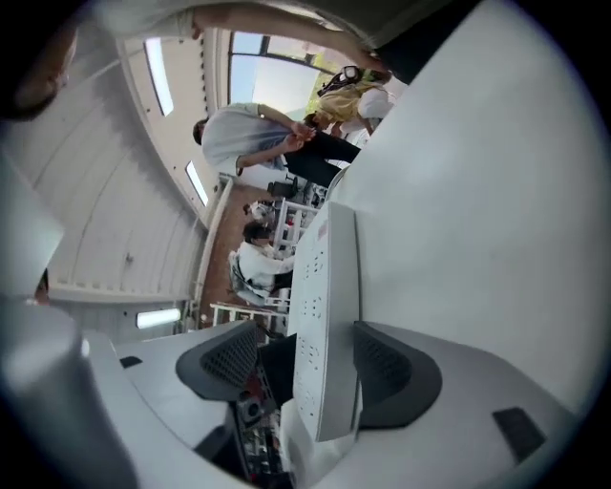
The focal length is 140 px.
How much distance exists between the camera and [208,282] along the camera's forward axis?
3.37 m

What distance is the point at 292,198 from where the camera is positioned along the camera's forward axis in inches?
161.34

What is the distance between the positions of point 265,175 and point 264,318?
3.96 m

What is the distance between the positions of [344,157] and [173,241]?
3205 mm

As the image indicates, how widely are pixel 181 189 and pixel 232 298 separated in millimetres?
2747

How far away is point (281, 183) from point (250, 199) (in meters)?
1.11

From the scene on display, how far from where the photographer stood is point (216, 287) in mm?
3397

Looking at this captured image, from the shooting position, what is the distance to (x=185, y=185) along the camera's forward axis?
234.2cm

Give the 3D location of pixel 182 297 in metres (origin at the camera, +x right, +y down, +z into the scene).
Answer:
(-2.648, 1.048, 2.560)

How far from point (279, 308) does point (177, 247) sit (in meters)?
2.79

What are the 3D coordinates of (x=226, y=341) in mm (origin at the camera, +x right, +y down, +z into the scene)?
(-40, 49, 64)

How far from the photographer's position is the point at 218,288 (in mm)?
3393

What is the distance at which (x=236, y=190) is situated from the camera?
13.792 feet

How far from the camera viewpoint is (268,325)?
3.29 metres

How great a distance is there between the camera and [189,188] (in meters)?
2.50

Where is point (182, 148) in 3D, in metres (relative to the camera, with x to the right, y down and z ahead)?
(-2.203, -1.865, 1.857)

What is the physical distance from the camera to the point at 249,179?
405.9 centimetres
